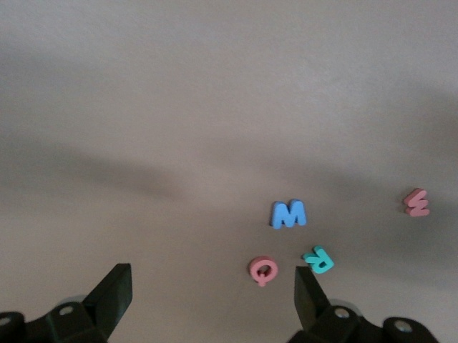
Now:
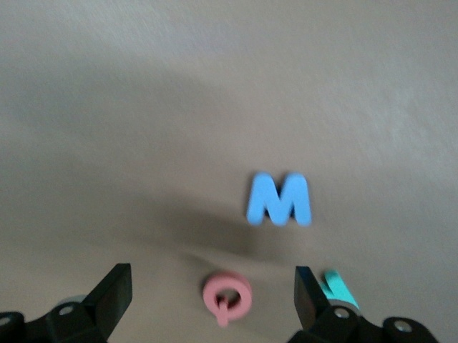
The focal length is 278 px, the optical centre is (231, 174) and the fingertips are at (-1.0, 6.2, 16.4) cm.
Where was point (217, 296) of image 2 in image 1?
[257, 271]
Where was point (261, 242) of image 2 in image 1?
[280, 237]
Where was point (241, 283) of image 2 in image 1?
[271, 261]
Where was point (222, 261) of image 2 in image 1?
[259, 249]
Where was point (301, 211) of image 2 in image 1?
[301, 219]
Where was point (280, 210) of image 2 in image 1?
[290, 220]
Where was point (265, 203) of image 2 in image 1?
[282, 217]
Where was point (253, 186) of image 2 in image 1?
[275, 210]
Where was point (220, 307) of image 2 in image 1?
[260, 276]
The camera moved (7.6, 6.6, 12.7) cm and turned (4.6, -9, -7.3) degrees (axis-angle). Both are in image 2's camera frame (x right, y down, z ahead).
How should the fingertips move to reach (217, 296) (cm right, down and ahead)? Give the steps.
Match in image 1: (257, 271)
Lens distortion: small
Without the rotation = (257, 271) rotated by (-4.6, 9, 7.3) degrees = (289, 305)
Disparity in x = 289 - 217 = 72 px
Pixels from centre = 289 - 231 = 58 px
Depth = (focal length * move right - pixels from centre * move ahead) / disparity = (278 * 7.6 - 58 * 12.7) / 72 = (2112.8 - 736.6) / 72 = 1376.2 / 72 = 19.1 cm
Right of the camera = (x - centre x) * depth / focal length = (217 - 231) * 19.1 / 278 = -1.0 cm
Down from the camera = (y - centre y) * depth / focal length = (296 - 174) * 19.1 / 278 = 8.4 cm
From the fingertips = (right, down, depth) - fingertips = (-1.0, 8.4, 19.1) - (-1.0, 6.2, 16.4) = (0.0, 2.2, 2.7) cm
Between the fingers? no
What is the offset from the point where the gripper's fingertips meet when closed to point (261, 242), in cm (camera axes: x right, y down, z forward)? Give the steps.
Match in image 1: (280, 237)
Lens distortion: small
Without the rotation = (280, 237) rotated by (-4.6, 9, 7.3) degrees = (318, 273)
Disparity in x = 318 - 261 = 57 px
Pixels from centre = 318 - 231 = 87 px
Depth = (focal length * move right - pixels from centre * move ahead) / disparity = (278 * 7.6 - 87 * 12.7) / 57 = (2112.8 - 1104.9) / 57 = 1007.9 / 57 = 17.7 cm
Right of the camera = (x - centre x) * depth / focal length = (261 - 231) * 17.7 / 278 = 1.9 cm
Down from the camera = (y - centre y) * depth / focal length = (242 - 174) * 17.7 / 278 = 4.3 cm
From the fingertips = (right, down, depth) - fingertips = (1.9, 4.3, 17.7) - (-1.0, 6.2, 16.4) = (2.9, -1.9, 1.3) cm
Between the fingers? maybe
